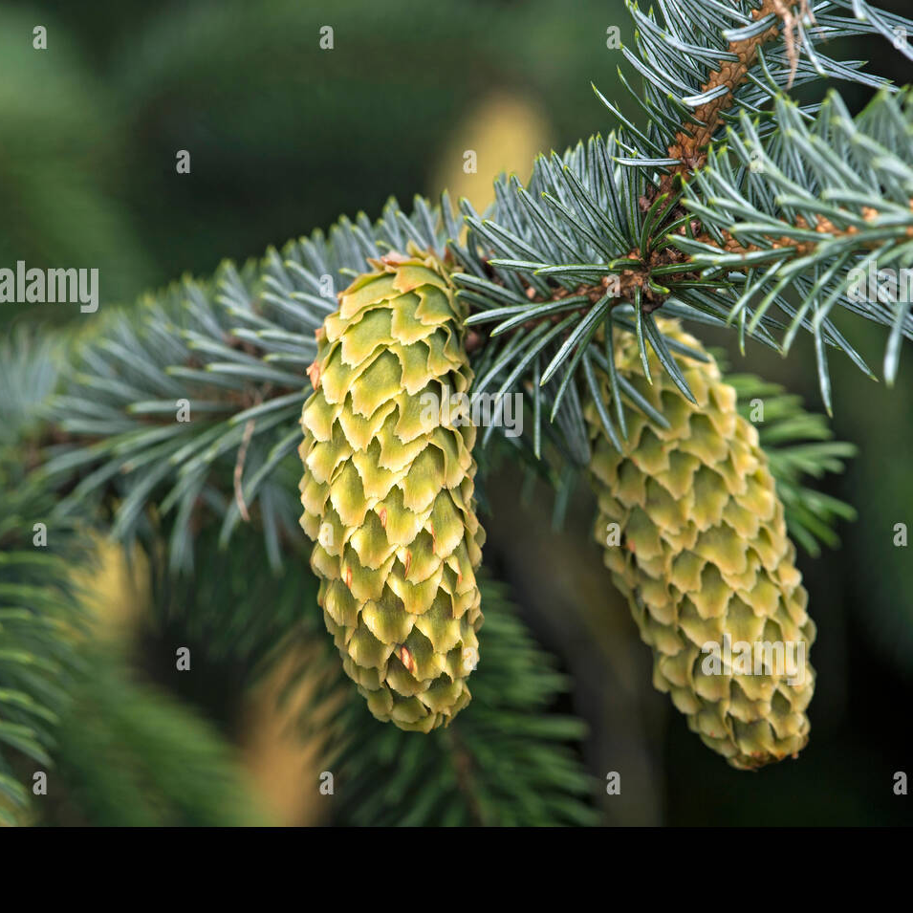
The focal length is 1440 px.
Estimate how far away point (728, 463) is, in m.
0.24
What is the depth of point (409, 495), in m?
0.21
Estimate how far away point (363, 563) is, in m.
0.20
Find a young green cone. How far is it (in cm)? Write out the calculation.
Position in the image: (396, 489)
Edges: (384, 258), (407, 728)
Span in the image = sqrt((407 - 384)**2 + (728 - 258)**2) = 471 px
Physical span ~ 6.9 cm
Depth = focal length * physical span / span in the image = 1440 * 6.9 / 471 = 21.1 cm
